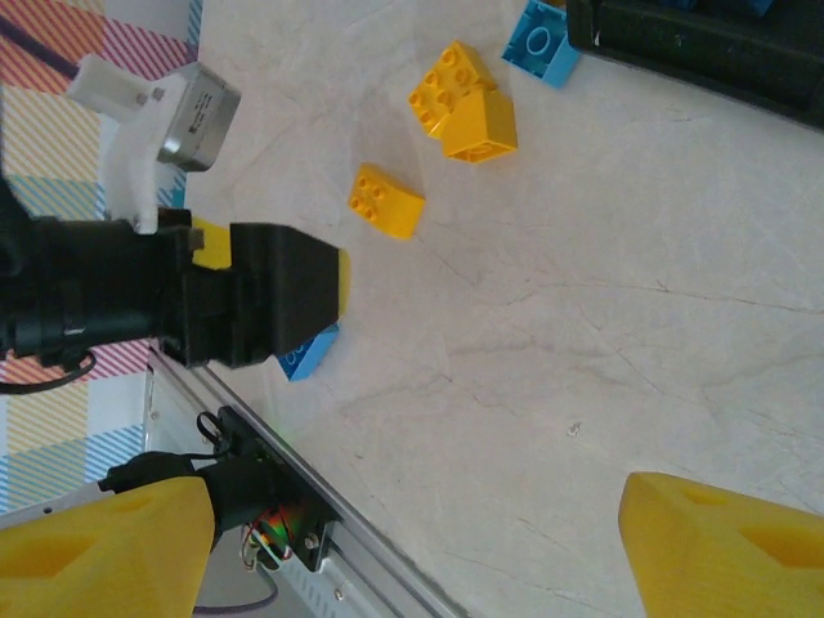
Question: Check whether the yellow brick @ (381,200) measures more than 6 centimeters from side to side.
Answer: no

Question: How far away does the yellow brick @ (381,200) sit from the point where this was shot? (in centimetres) A rough figure will do. Answer in a sentence.
Answer: The camera sees the yellow brick @ (381,200) at a depth of 35 centimeters.

Question: What is the longest measurement of the yellow brick @ (381,200)? (in centimetres) A rough figure will do. Answer in a sentence.
Answer: The true length of the yellow brick @ (381,200), not its pixel size, is 5 centimeters.

